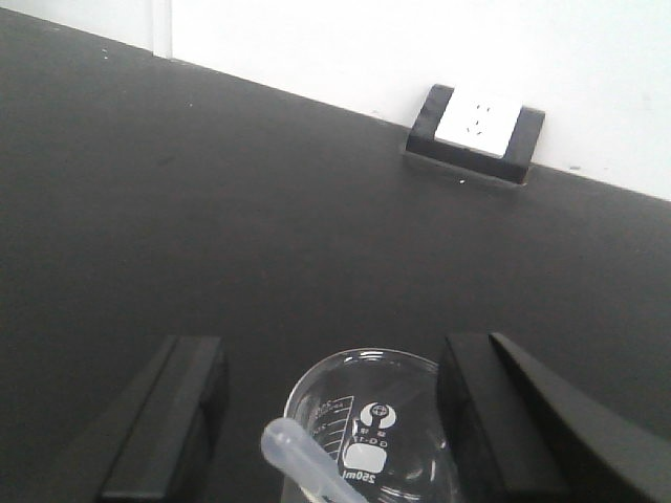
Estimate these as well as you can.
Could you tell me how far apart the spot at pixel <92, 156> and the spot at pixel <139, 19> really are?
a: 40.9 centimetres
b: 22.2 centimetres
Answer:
a: 40.9 centimetres
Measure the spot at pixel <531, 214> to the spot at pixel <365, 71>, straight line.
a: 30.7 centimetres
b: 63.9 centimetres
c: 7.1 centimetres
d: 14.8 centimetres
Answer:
a: 30.7 centimetres
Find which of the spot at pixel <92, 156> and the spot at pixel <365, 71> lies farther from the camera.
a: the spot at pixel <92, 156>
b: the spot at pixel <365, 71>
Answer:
b: the spot at pixel <365, 71>
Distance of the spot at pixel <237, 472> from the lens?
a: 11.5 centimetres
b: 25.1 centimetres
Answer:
b: 25.1 centimetres
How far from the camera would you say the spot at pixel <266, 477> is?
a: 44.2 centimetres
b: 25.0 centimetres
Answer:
b: 25.0 centimetres
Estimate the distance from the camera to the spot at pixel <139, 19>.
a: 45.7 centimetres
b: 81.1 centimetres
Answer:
b: 81.1 centimetres
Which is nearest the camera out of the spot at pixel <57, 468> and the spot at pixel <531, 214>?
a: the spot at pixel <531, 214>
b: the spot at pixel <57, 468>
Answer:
b: the spot at pixel <57, 468>
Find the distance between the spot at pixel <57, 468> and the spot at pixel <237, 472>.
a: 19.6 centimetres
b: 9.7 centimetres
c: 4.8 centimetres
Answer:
a: 19.6 centimetres
